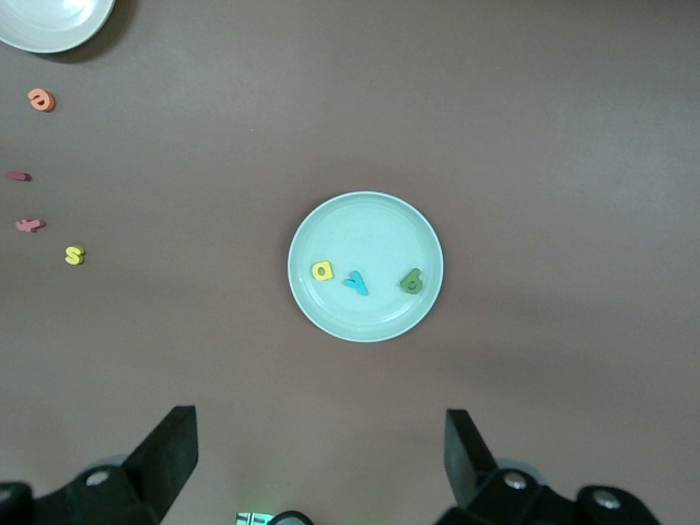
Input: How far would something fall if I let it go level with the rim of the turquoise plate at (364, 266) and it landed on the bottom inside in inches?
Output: About 0.7 inches.
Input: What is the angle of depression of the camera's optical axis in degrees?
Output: About 77°.
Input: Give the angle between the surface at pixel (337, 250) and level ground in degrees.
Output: About 2°.
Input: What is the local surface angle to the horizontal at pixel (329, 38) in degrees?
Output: About 0°.
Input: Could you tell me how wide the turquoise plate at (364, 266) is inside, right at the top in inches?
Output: About 7.4 inches.
